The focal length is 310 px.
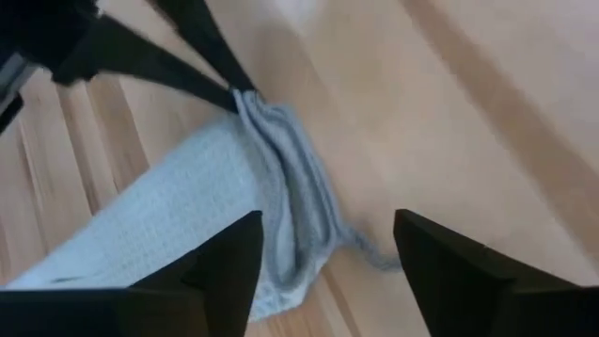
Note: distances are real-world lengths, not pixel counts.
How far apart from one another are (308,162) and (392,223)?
4.4 cm

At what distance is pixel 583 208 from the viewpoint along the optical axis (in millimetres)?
89

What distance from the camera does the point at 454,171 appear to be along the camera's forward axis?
0.108 metres

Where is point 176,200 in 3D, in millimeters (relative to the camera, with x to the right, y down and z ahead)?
(-72, 19, 181)

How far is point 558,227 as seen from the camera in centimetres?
9.2

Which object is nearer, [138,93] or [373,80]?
[373,80]

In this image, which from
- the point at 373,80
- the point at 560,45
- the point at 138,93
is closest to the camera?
the point at 560,45

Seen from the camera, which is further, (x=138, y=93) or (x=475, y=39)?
(x=138, y=93)

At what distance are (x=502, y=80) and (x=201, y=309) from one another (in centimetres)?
11.2

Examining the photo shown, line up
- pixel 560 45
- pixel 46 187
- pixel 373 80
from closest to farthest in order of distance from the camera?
pixel 560 45
pixel 373 80
pixel 46 187

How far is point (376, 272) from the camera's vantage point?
0.122 m

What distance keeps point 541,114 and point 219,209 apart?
0.469ft

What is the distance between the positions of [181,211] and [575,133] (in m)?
0.179

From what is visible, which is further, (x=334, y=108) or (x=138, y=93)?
(x=138, y=93)

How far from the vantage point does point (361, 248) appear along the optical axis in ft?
0.411

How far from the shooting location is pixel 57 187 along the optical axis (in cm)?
28.0

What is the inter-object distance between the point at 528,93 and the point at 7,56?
163 millimetres

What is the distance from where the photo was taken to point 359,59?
0.423 feet

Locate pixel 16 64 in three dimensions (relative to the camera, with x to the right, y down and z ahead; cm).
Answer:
(-8.9, -3.3, 9.8)

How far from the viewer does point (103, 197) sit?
0.778 feet

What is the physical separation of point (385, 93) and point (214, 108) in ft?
0.314

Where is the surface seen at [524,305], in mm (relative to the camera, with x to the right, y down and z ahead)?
(39, 24, 51)

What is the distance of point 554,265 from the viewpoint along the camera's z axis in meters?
0.092
